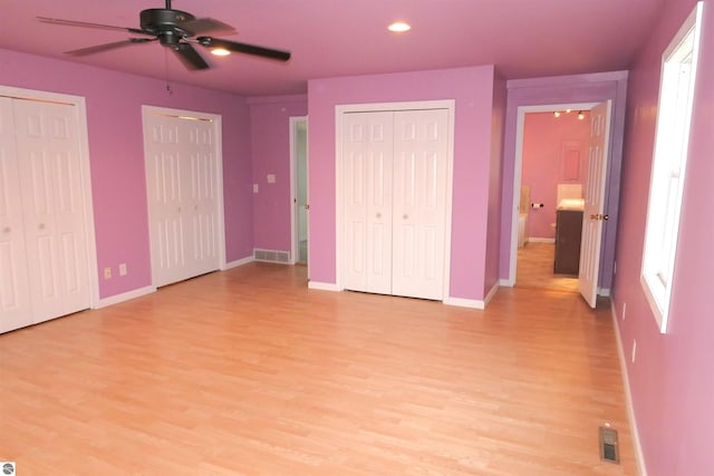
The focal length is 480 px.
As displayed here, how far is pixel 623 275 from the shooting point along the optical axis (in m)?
4.11

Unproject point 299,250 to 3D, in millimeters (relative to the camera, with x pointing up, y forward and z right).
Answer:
(-193, 7488, -902)

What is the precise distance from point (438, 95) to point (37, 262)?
4154 millimetres

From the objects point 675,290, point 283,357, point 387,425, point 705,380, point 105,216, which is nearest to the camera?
point 705,380

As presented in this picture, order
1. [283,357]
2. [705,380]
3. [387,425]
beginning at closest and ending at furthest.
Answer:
[705,380]
[387,425]
[283,357]

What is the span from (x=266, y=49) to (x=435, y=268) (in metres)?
3.21

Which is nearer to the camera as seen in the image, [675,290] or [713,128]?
[713,128]

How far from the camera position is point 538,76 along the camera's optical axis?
523 centimetres

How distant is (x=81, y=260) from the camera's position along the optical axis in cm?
478

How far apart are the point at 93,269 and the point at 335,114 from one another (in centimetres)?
302

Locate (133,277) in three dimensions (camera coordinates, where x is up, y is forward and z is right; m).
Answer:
(-0.44, 5.36, -2.51)

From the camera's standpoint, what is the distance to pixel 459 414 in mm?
2869

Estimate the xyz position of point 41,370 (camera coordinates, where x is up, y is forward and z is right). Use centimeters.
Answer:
(-96, 346, -228)

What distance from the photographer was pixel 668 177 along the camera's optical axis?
2699 millimetres

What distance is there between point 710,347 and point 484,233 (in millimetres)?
3479

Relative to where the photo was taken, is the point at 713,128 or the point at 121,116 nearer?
the point at 713,128

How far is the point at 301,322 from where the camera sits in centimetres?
454

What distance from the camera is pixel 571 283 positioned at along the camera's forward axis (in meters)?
6.02

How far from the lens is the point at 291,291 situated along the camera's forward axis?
18.6 feet

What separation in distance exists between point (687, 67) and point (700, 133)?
1.12 metres

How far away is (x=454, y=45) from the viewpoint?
382 cm

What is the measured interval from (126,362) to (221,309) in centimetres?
142

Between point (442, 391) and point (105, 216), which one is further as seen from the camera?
point (105, 216)
